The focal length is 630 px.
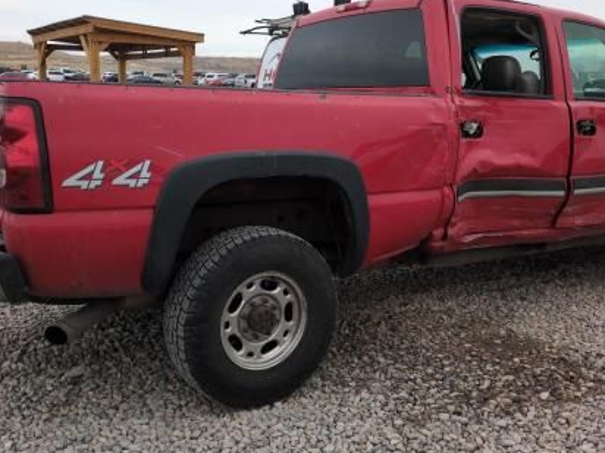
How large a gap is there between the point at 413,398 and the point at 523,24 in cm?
227

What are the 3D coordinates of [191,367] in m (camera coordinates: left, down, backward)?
(0.44, 0.56, -2.60)

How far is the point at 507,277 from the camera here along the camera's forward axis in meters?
4.60

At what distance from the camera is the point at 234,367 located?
269 cm

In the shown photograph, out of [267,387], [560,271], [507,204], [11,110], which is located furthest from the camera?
[560,271]

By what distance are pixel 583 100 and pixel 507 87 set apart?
1.90 feet

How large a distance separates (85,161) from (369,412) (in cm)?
158

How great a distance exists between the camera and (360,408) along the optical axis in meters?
2.82

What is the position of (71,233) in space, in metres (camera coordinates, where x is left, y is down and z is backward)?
(0.85, 0.02, -2.36)

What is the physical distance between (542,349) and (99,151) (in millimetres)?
2484

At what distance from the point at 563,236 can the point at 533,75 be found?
1.02 m

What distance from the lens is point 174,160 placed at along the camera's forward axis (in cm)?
244

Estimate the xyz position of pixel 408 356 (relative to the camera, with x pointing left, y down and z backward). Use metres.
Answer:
(-0.55, 0.67, -3.29)

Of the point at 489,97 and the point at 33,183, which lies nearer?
the point at 33,183

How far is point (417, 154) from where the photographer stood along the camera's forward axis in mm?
3012

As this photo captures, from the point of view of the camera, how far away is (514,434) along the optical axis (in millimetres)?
2604

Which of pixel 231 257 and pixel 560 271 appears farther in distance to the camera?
pixel 560 271

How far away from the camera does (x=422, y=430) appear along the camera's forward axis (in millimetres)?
2643

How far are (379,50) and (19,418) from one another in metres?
2.53

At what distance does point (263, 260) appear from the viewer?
2.65 meters

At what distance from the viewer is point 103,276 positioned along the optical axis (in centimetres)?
248

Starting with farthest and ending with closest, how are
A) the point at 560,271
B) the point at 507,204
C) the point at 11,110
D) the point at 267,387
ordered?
the point at 560,271 → the point at 507,204 → the point at 267,387 → the point at 11,110

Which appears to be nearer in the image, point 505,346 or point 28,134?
point 28,134
